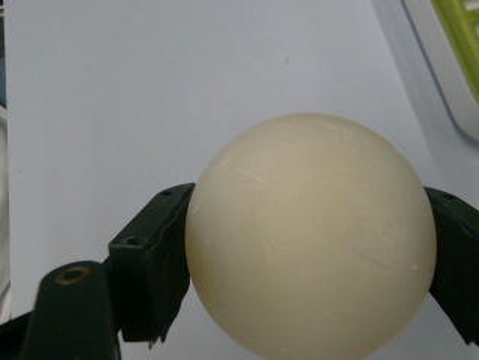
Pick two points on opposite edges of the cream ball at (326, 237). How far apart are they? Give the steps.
Actual size ≈ 5.4 cm
Opposite edges: (186, 237), (434, 237)
Size in pixels = 434 - 186 = 248 px
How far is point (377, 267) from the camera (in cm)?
6.3
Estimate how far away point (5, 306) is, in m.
0.24
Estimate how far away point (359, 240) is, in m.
0.06
